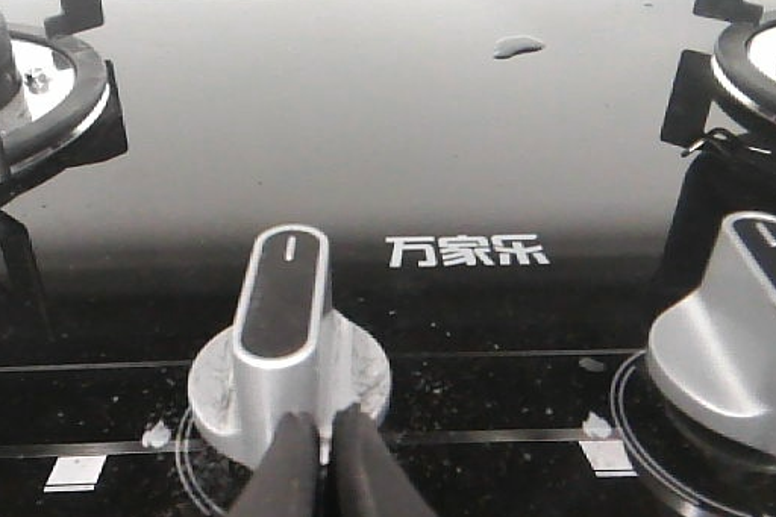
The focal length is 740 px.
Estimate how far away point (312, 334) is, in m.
0.136
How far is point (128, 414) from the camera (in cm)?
18.3
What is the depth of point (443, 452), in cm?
17.1
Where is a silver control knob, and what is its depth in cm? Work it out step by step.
Pixel: (729, 347)
Edges: (728, 217), (728, 437)
Span in pixels = 437 − 217 = 220 px
Physical span ≈ 4.7 cm
Distance from the camera = focal length × physical span ÷ span in pixels = 740 × 4.7 ÷ 220 = 15.8 cm
